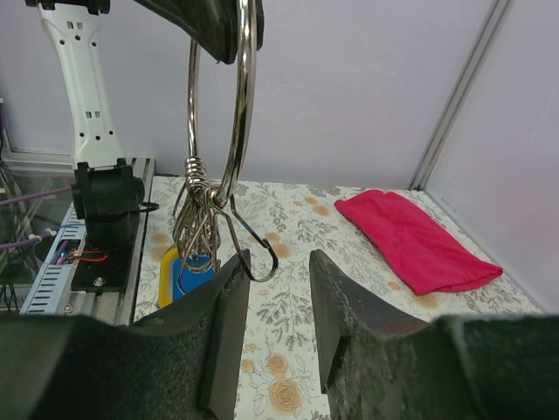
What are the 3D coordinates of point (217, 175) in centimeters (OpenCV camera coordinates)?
(-16.1, -9.6, 85.5)

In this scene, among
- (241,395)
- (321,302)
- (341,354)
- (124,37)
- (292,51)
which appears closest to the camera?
(341,354)

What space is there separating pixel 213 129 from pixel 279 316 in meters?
0.473

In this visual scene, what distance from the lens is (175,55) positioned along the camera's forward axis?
26.84 inches

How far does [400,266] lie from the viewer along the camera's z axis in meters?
0.633

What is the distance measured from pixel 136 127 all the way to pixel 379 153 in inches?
23.97

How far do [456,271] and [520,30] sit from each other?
529 millimetres

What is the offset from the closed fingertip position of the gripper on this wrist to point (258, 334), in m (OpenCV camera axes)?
(-0.033, 0.146, 0.317)

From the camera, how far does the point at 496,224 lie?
75.8 centimetres

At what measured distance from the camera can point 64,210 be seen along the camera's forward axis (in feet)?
1.996

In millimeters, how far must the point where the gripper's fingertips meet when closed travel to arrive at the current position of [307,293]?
415

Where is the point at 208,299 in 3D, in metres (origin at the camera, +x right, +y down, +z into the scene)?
(-0.020, 0.023, 0.090)

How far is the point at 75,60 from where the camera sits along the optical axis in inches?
16.11

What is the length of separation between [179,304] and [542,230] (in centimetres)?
78.2

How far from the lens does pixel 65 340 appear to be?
0.033 metres

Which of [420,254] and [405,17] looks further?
[405,17]

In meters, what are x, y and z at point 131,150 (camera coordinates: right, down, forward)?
(-0.346, -0.144, 0.780)

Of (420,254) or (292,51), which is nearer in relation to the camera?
(420,254)

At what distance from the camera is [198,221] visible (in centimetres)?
15.5

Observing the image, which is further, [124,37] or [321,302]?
[124,37]

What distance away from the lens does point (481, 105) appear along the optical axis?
80.0cm

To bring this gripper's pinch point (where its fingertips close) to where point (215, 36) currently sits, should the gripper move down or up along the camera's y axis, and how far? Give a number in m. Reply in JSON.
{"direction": "up", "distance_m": 0.074}

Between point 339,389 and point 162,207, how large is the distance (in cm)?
63.5

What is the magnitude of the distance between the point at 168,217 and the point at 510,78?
772 mm

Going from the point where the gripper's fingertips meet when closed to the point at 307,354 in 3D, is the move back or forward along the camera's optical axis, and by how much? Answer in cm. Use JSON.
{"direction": "forward", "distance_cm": 30.6}

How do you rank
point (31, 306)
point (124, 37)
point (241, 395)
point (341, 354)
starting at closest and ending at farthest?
point (341, 354)
point (241, 395)
point (31, 306)
point (124, 37)

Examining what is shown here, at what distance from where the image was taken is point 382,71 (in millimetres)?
790
